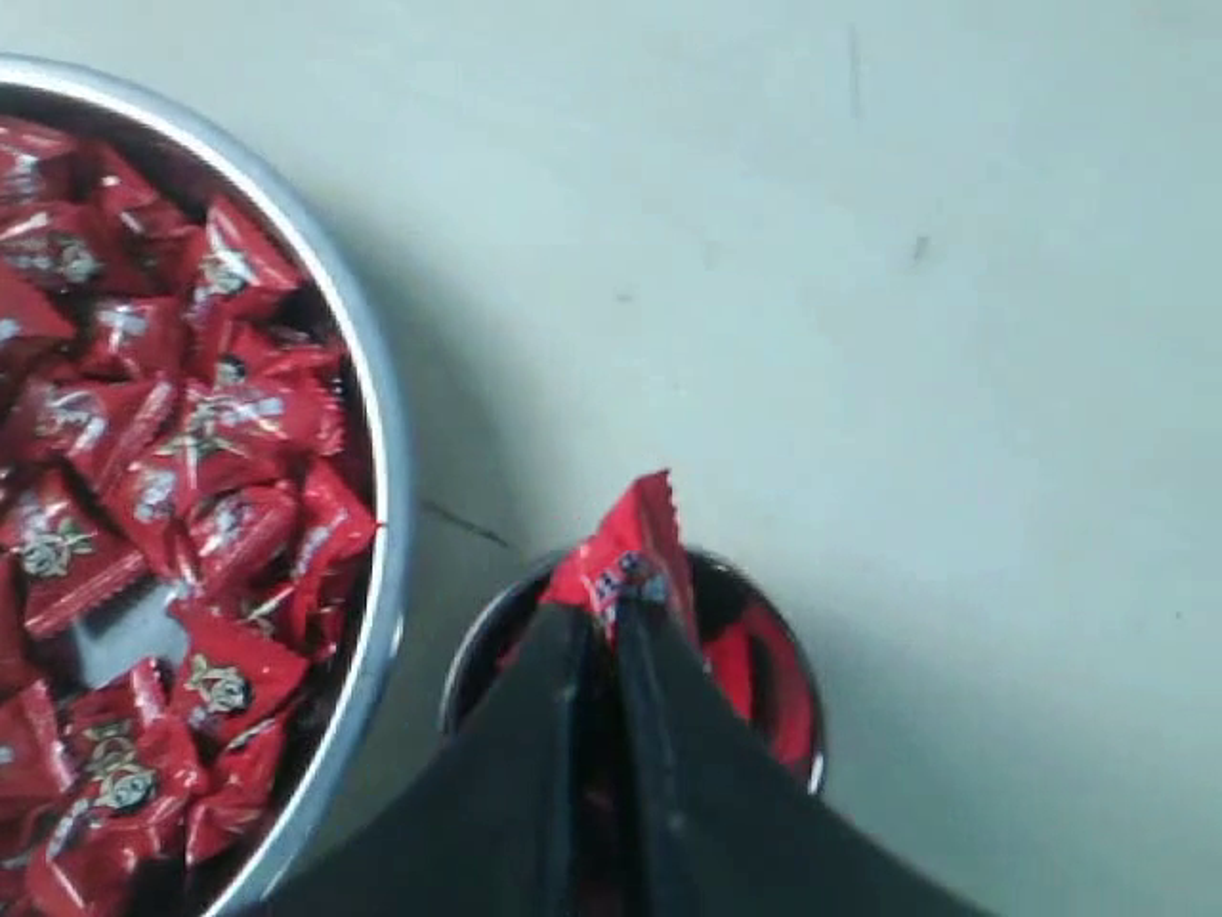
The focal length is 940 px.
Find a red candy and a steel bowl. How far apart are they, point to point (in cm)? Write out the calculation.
Red candy: pixel (239, 677), depth ≈ 21.3 cm
Steel bowl: pixel (193, 161), depth ≈ 22.7 cm
Gap in the image plane ≈ 12.1 cm
Depth gap = 22.7 − 21.3 = 1.4 cm
Total distance = √(gap in the image plane² + depth gap²) = √(12.1² + 1.4²) = 12.2 cm
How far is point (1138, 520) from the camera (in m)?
0.247
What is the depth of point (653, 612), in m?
0.111
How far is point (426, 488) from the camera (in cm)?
24.7
